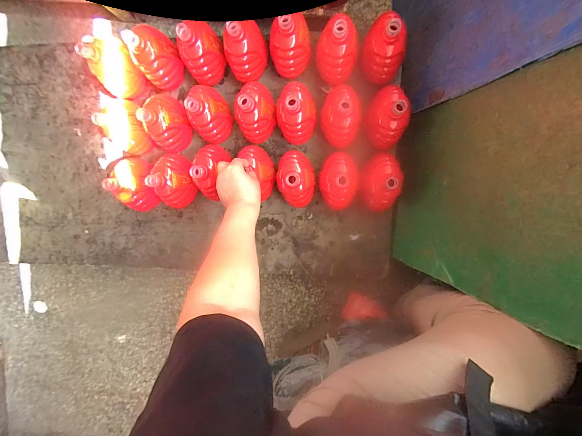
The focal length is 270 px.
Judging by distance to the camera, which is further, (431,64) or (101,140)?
(101,140)

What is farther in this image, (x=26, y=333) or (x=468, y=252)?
(x=26, y=333)

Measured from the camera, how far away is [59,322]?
3.365 feet

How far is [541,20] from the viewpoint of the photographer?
342mm

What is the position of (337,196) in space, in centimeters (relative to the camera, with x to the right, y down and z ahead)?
(10.5, -4.8, 62.4)

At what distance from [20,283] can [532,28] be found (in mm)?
1541

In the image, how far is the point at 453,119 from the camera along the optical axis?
510 mm

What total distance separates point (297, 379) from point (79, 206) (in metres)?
0.804

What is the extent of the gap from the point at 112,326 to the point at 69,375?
1.010ft

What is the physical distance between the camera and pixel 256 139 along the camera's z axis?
0.663m

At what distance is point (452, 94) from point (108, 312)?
4.115 ft

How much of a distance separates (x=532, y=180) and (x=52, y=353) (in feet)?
5.026

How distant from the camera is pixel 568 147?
322 millimetres

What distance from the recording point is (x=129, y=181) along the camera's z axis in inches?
25.94

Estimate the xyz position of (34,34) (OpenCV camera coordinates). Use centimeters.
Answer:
(-77.5, -55.6, 82.6)

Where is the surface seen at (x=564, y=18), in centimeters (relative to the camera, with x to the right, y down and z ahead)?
(31.6, -23.2, 31.6)

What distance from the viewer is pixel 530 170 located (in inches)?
14.43

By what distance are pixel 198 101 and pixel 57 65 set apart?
49.7 centimetres

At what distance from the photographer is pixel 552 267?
335 millimetres

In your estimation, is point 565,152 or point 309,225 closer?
point 565,152

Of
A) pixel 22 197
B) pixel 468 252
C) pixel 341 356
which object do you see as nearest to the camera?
pixel 468 252

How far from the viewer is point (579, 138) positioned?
310 mm

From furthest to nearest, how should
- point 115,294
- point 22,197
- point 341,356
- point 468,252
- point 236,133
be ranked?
point 115,294 → point 22,197 → point 236,133 → point 341,356 → point 468,252
